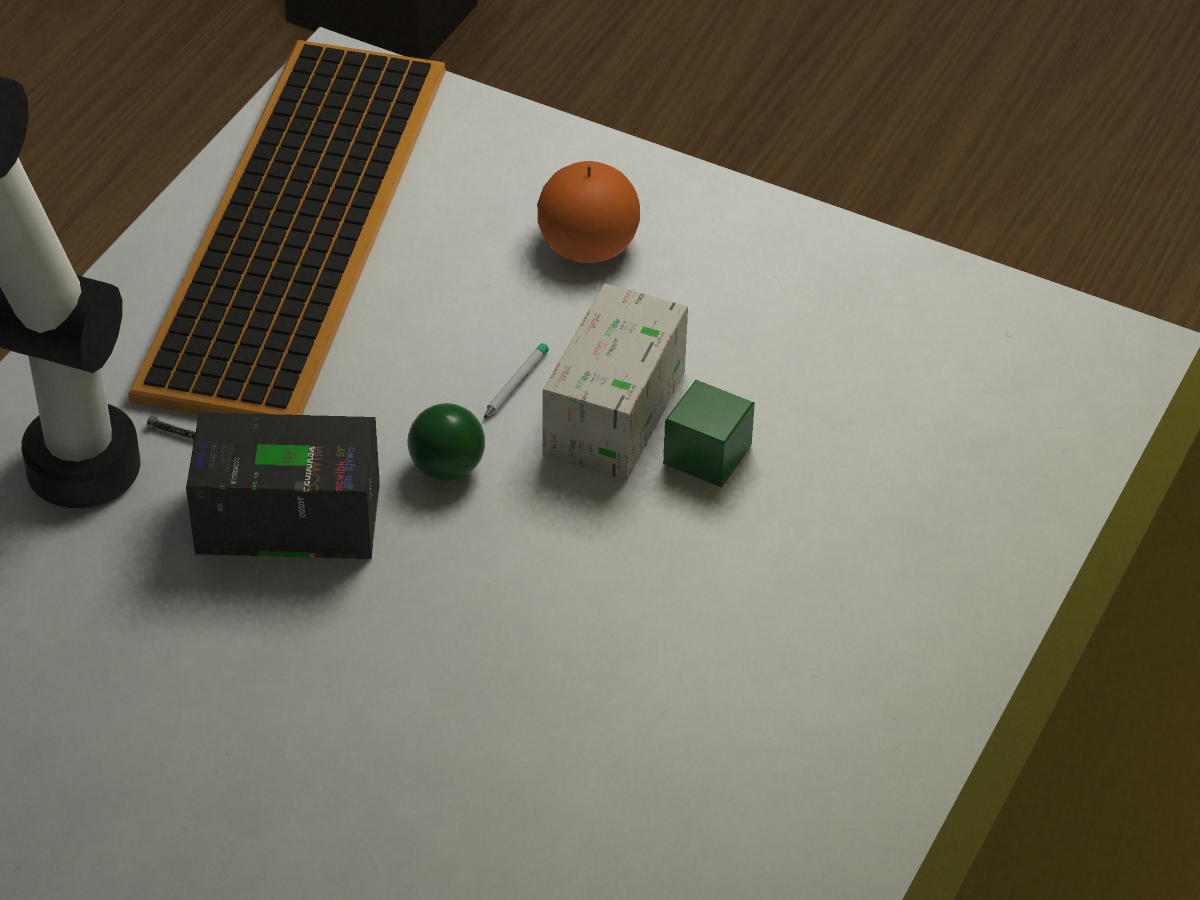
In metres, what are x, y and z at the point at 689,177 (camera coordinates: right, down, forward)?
(0.073, -0.223, 2.315)

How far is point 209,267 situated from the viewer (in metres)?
2.211

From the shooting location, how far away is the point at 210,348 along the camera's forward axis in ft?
7.057

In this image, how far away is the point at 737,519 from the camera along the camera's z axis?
2.057 metres

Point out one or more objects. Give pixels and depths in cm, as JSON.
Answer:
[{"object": "block", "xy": [708, 433], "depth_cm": 204.8}, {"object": "bolt", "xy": [169, 427], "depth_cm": 210.4}]

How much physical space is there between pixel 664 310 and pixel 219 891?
56.0 centimetres

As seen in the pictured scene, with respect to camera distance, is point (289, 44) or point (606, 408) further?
point (289, 44)

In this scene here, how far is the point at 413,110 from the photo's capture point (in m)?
2.347

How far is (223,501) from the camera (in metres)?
1.984

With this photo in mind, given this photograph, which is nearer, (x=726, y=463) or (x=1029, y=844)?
(x=1029, y=844)

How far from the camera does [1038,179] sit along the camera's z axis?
364.7 cm

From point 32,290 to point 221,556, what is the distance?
25.2cm

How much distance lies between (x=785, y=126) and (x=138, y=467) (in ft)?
5.884

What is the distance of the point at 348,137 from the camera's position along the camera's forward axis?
2.317 meters

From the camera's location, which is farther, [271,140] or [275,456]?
[271,140]

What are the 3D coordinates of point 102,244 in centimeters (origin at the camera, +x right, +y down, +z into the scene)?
(-62.2, -25.7, 353.9)

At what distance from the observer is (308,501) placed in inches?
78.02

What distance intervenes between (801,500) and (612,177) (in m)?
0.315
